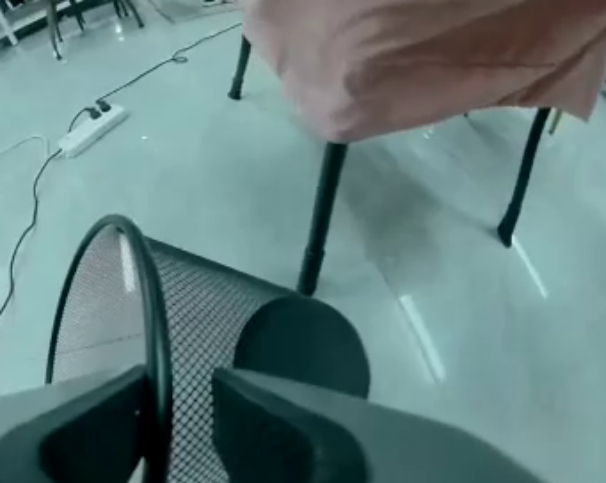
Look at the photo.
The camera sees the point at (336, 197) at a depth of 57.4 centimeters.
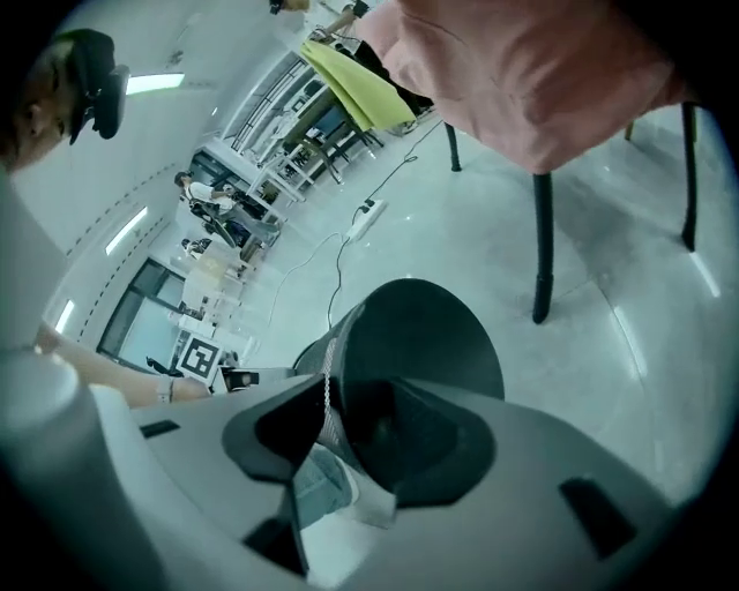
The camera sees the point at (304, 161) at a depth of 268.4 centimeters.
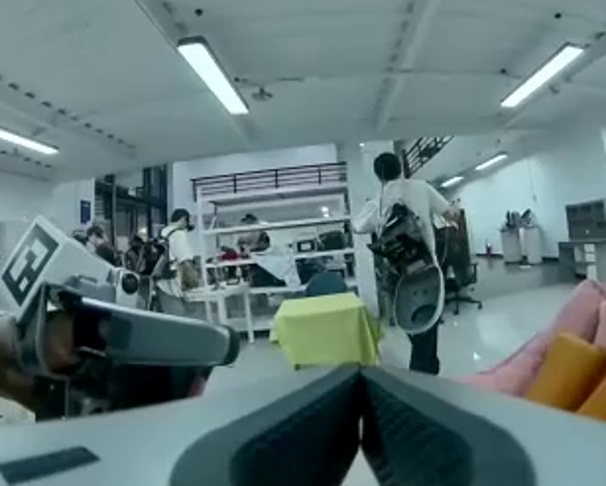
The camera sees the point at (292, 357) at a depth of 193.4 centimeters.
